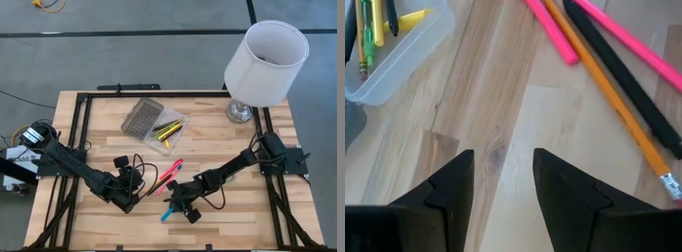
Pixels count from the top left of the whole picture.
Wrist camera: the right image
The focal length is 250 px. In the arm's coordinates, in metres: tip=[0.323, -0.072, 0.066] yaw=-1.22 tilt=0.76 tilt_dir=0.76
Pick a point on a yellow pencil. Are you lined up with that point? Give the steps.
Yellow pencil: at (609, 101)
Where the gripper would land, going straight down: (535, 177)
Offset right in the image ≈ 0.056 m
Offset up in the image ≈ 0.050 m
Image right, in the arm's axes = (cos(yaw), sin(yaw)) = (cos(-1.22), sin(-1.22)) = (0.344, -0.939)
Image up, in the arm's axes = (-sin(yaw), cos(yaw)) = (0.939, 0.344)
Move = offset right × image right + offset up × image up = 0.056 × (0.344, -0.939) + 0.050 × (0.939, 0.344) = (0.066, -0.035) m
Target = tip + move = (0.323, -0.072) + (0.066, -0.035) = (0.389, -0.107) m
Distance to move = √(0.066² + (-0.035)²) = 0.075 m
Lined up (within 0.02 m)? 0.075 ≥ 0.02, so no
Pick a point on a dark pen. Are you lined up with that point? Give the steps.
Dark pen: at (621, 74)
Where the gripper would land, going straight down: (535, 177)
Offset right in the image ≈ 0.065 m
Offset up in the image ≈ 0.065 m
Image right, in the arm's axes = (cos(yaw), sin(yaw)) = (cos(-1.22), sin(-1.22)) = (0.344, -0.939)
Image up, in the arm's axes = (-sin(yaw), cos(yaw)) = (0.939, 0.344)
Move = offset right × image right + offset up × image up = 0.065 × (0.344, -0.939) + 0.065 × (0.939, 0.344) = (0.083, -0.039) m
Target = tip + move = (0.323, -0.072) + (0.083, -0.039) = (0.406, -0.111) m
Distance to move = √(0.083² + (-0.039)²) = 0.092 m
Lined up (within 0.02 m)? 0.092 ≥ 0.02, so no
